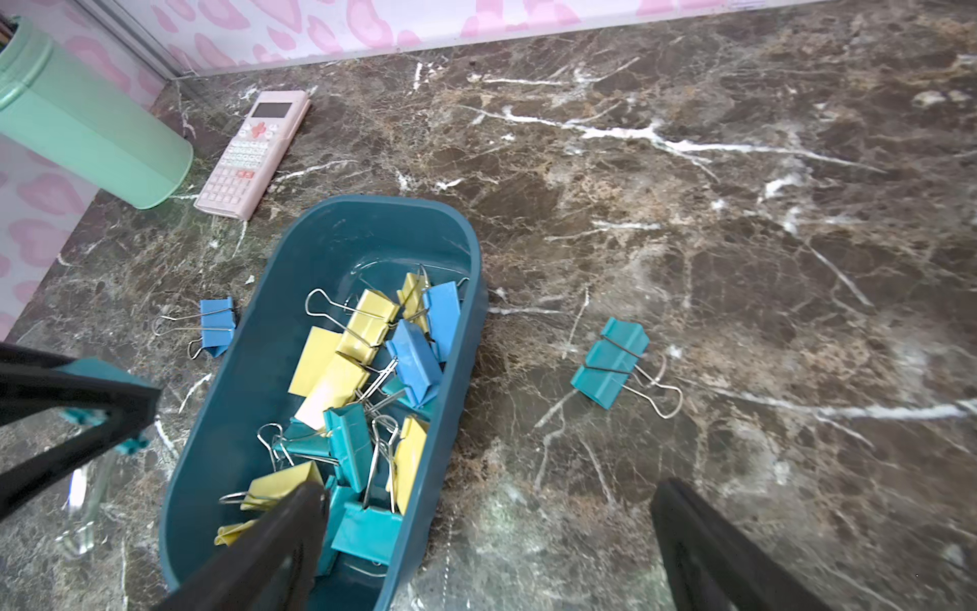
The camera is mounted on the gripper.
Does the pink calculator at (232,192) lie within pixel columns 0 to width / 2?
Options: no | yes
yes
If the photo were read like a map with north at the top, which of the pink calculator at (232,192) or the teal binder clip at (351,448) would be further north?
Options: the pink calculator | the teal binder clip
the pink calculator
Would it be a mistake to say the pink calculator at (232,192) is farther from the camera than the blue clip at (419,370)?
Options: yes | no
no
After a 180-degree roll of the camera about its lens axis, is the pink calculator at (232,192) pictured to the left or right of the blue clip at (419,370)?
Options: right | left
right
